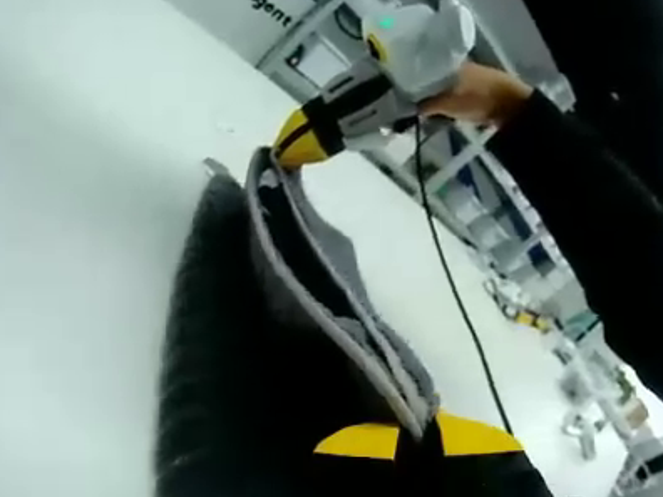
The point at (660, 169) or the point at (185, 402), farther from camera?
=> The point at (660, 169).
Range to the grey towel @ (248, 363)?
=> Approximately 19.9cm.
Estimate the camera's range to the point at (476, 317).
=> Approximately 71.5cm.
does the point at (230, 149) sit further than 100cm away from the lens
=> No.
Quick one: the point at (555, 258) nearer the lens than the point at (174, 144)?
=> No.
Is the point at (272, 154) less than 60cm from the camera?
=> Yes.
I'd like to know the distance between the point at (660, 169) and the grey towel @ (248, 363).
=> Approximately 418.8cm.
